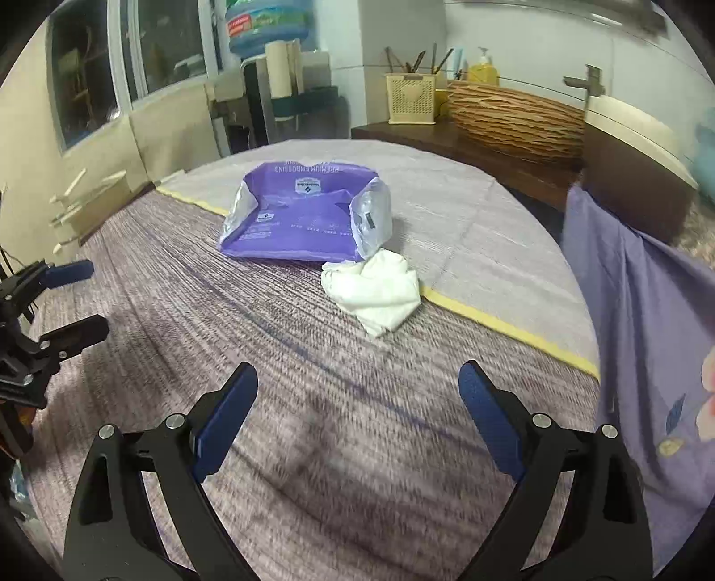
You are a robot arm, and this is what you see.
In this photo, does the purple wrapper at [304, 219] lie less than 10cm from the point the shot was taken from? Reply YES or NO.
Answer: NO.
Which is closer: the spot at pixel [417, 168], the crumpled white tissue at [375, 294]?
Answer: The crumpled white tissue at [375, 294].
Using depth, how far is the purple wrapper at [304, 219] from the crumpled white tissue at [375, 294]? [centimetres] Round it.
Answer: 11cm.
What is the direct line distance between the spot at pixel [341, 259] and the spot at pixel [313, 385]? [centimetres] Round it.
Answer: 9cm.
